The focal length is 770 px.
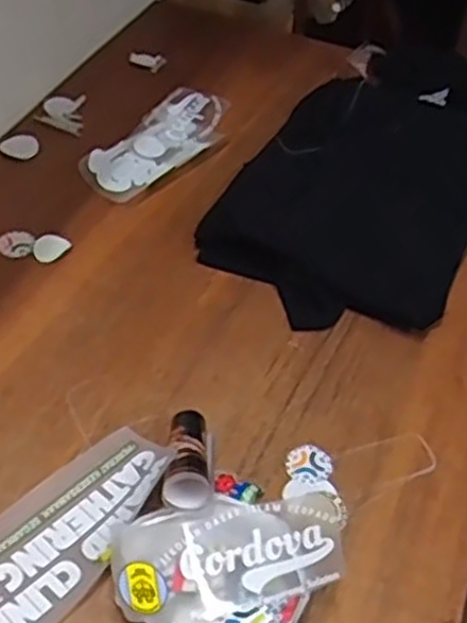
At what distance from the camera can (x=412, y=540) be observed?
33.35 inches

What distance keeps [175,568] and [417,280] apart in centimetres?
54.9

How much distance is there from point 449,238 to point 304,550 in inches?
23.33

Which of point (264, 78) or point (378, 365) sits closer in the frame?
point (378, 365)

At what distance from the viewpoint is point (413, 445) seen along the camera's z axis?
3.088 feet

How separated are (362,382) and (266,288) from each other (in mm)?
212

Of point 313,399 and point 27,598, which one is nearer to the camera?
point 27,598

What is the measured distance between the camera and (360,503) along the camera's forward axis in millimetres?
879

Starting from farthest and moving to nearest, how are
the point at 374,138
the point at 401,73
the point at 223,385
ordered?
the point at 401,73, the point at 374,138, the point at 223,385

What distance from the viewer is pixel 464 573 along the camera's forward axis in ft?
2.73

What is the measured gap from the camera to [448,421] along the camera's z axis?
0.96 m

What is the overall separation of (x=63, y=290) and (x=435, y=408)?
538mm

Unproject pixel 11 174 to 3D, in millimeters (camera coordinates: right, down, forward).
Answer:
(-356, -218, 1276)

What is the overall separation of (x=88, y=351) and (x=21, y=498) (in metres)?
0.24

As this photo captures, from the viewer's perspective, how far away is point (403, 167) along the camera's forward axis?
1214 mm

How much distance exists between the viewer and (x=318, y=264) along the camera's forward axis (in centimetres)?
113.6

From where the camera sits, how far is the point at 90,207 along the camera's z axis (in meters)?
1.24

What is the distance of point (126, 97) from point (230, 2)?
1.304ft

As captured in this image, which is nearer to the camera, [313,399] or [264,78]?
[313,399]

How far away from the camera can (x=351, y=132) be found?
4.295 feet

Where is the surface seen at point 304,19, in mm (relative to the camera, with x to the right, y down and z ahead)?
(152, -620, 1682)

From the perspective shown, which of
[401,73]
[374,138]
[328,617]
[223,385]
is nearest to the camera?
[328,617]

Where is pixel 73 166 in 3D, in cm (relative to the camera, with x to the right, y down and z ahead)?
(-26.0, -23.6, 129.3)
